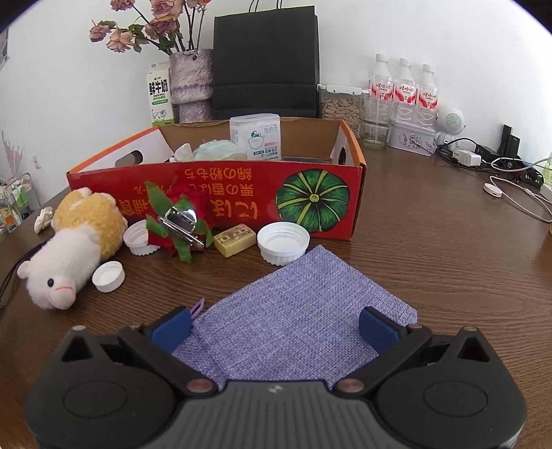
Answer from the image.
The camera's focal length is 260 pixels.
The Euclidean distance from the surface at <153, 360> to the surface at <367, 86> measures 70 centimetres.
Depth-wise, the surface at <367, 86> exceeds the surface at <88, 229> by 36 centimetres.
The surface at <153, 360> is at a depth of 6 centimetres.
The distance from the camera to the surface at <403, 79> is 46 centimetres.
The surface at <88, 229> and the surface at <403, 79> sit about 67 centimetres from each other.
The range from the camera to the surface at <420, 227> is 24 centimetres.
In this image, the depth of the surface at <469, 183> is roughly 36 centimetres.
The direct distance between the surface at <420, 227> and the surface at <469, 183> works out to 25 centimetres.
